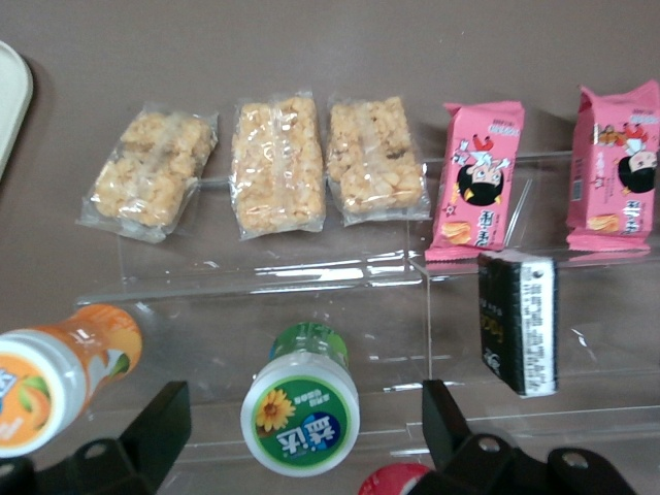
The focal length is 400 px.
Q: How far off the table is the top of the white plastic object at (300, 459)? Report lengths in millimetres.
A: About 170 millimeters.
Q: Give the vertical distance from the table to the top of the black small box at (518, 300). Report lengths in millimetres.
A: About 144 millimeters.
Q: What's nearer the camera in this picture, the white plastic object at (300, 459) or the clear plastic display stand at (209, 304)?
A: The white plastic object.
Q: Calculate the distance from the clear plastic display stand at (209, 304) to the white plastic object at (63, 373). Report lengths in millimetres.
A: About 166 millimeters.
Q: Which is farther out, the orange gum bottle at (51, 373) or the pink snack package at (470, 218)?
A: The pink snack package.
